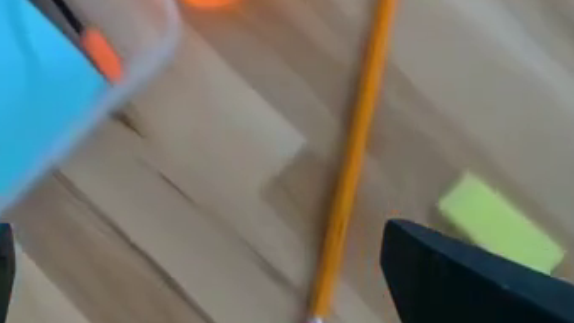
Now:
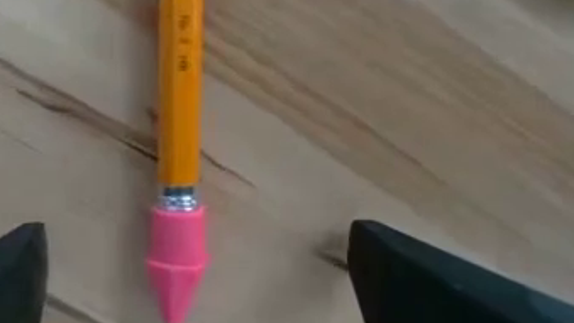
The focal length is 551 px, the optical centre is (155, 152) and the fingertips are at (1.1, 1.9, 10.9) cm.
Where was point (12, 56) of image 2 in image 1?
[258, 249]
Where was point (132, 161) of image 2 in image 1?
[298, 303]
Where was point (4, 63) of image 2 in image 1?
[254, 251]
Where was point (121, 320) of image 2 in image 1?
out of view
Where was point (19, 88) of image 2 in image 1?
[258, 263]
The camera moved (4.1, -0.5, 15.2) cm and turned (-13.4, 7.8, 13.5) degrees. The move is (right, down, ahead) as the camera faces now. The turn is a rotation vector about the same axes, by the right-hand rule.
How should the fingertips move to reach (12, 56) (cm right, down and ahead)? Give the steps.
Same point in image 1: (258, 249)
Lens distortion: small
Without the rotation = (258, 249) rotated by (13.4, -7.8, -13.5) degrees = (186, 102)
Parallax in x = 186 - 12 = 174 px
Pixels from centre = 186 - 155 = 31 px
Depth = (focal length · move right - pixels from centre · move ahead) / parallax = (551 · 4.1 - 31 · 15.2) / 174 = (2259.1 - 471.2) / 174 = 1787.9 / 174 = 10.3 cm
Right of the camera = (x - centre x) · depth / focal length = (12 - 155) · 10.3 / 551 = -2.7 cm
Down from the camera = (y - centre y) · depth / focal length = (56 - 152) · 10.3 / 551 = -1.8 cm
Offset = (right, down, depth) - fingertips = (-2.7, -1.8, 10.3) - (1.1, 1.9, 10.9) = (-3.8, -3.7, -0.6) cm
Between the fingers? no
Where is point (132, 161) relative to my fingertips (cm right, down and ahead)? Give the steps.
Same point in image 1: (298, 303)
Lens distortion: small
Without the rotation = (298, 303) rotated by (13.4, -7.8, -13.5) degrees = (232, 143)
Parallax in x = 232 - 132 = 100 px
Pixels from centre = 232 - 155 = 77 px
Depth = (focal length · move right - pixels from centre · move ahead) / parallax = (551 · 4.1 - 77 · 15.2) / 100 = (2259.1 - 1170.4) / 100 = 1088.7 / 100 = 10.9 cm
Right of the camera = (x - centre x) · depth / focal length = (132 - 155) · 10.9 / 551 = -0.5 cm
Down from the camera = (y - centre y) · depth / focal length = (161 - 152) · 10.9 / 551 = 0.2 cm
Offset = (right, down, depth) - fingertips = (-0.5, 0.2, 10.9) - (1.1, 1.9, 10.9) = (-1.6, -1.7, 0.0) cm
Between the fingers? maybe
